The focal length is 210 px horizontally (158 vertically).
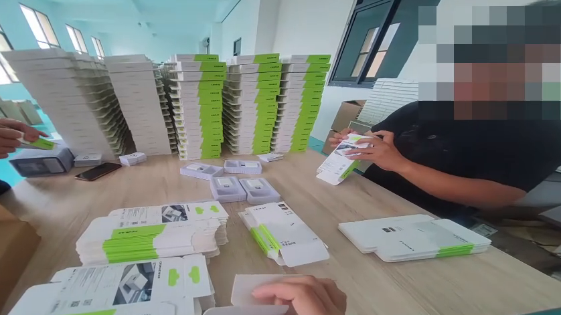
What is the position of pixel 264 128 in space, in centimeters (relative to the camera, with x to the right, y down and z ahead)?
(-7.3, -15.6, 93.3)

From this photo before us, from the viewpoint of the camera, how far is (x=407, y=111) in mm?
962

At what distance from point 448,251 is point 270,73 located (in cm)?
81.9

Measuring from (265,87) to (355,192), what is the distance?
0.576 metres

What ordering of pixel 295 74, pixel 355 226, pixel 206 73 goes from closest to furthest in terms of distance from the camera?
1. pixel 355 226
2. pixel 206 73
3. pixel 295 74

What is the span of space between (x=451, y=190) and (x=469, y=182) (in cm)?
5.6

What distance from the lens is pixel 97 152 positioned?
695mm

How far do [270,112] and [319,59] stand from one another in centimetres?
26.6

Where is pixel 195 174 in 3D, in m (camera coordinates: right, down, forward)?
(-0.290, 0.073, 0.673)

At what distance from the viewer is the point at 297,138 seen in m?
1.023

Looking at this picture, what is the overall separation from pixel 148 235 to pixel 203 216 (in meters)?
0.116

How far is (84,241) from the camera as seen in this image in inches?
9.48

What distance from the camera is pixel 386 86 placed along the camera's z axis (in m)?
2.293

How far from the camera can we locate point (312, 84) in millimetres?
916

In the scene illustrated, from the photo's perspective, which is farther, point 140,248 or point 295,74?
point 295,74

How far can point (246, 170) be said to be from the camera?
0.775 m

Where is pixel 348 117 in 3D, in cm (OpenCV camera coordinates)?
(65.2, -51.3, 257.7)

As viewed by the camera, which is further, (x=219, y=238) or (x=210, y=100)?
(x=210, y=100)

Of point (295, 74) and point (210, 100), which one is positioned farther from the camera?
point (295, 74)

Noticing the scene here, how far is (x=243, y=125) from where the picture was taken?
0.896 m

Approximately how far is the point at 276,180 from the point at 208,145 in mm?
336

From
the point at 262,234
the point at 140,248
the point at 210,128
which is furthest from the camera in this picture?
the point at 210,128

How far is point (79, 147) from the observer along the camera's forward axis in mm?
649
